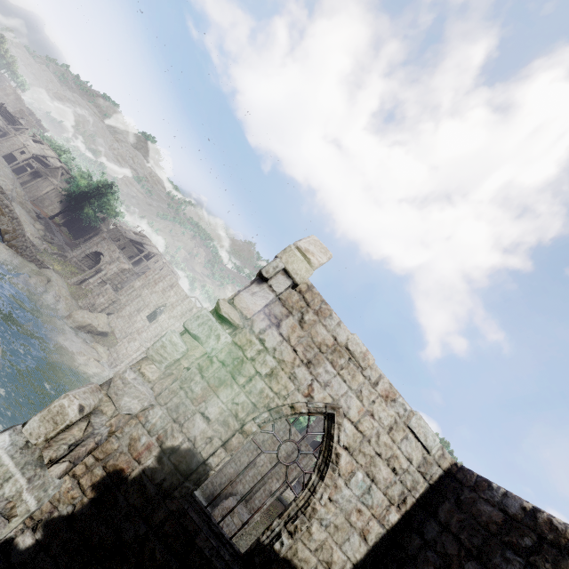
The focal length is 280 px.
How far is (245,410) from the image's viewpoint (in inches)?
212

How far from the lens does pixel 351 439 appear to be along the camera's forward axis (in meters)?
5.72

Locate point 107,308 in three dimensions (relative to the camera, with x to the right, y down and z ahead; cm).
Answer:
(-2209, 293, 3544)

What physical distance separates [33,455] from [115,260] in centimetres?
4456

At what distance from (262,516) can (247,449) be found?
6.99 m

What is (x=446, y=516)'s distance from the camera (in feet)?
17.3

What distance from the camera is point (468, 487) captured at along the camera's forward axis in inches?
214

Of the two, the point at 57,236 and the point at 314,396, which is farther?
the point at 57,236

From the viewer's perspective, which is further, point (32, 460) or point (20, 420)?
point (20, 420)

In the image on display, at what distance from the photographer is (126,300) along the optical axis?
37.4m

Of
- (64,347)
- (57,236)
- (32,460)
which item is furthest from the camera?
(57,236)

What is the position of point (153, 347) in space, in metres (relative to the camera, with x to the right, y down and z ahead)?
(-1.50, 0.72, 3.25)

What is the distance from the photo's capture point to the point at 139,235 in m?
57.1

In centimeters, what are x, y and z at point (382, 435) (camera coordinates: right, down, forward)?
(203, 311, 587)

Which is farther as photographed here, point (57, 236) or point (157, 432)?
point (57, 236)

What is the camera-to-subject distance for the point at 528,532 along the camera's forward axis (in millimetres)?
4305

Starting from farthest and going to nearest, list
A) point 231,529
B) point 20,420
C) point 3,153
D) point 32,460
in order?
point 3,153, point 231,529, point 20,420, point 32,460

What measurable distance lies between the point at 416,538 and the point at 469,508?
1129 millimetres

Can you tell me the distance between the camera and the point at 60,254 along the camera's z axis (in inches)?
1554

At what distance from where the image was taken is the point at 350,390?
5887 millimetres

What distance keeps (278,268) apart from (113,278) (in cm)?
4324

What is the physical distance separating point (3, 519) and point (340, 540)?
570cm

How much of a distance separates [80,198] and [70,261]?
721 inches
